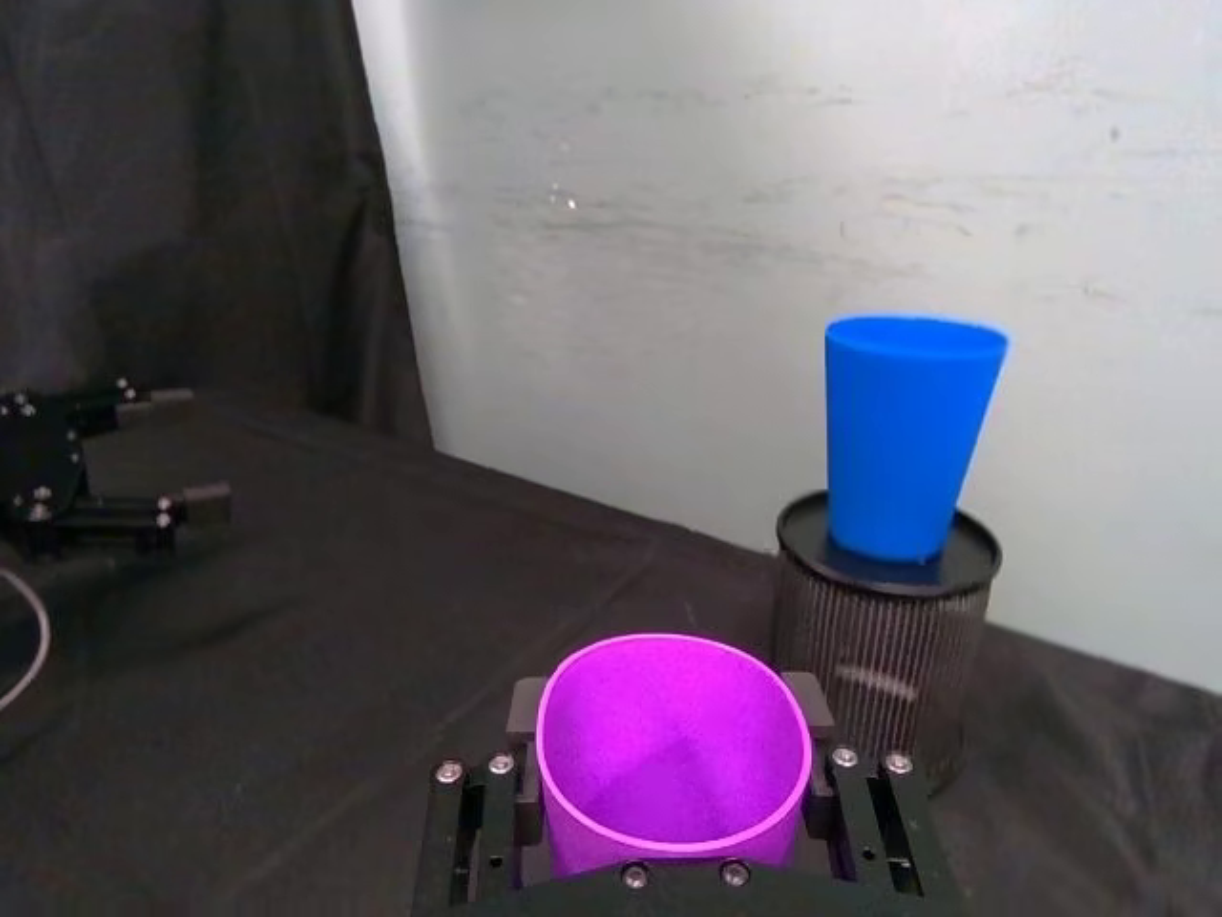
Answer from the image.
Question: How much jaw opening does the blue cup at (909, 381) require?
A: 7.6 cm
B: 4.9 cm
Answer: B

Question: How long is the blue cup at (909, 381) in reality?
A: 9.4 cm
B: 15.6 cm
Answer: A

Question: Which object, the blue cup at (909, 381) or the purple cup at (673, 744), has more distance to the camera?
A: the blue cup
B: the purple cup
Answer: A

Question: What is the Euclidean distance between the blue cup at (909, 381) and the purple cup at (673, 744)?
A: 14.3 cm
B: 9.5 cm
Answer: A

